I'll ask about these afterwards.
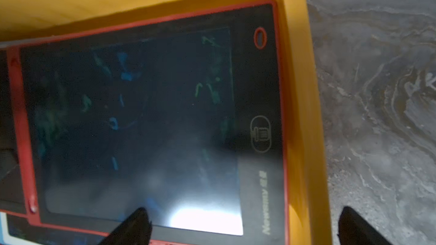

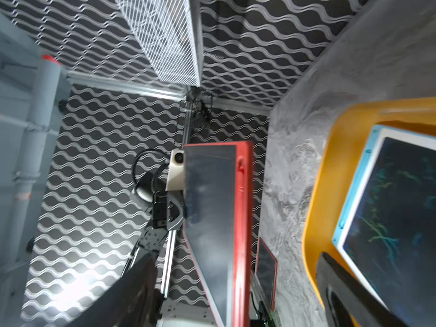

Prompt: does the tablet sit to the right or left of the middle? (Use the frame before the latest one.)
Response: left

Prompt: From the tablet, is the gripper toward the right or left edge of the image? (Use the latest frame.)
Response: left

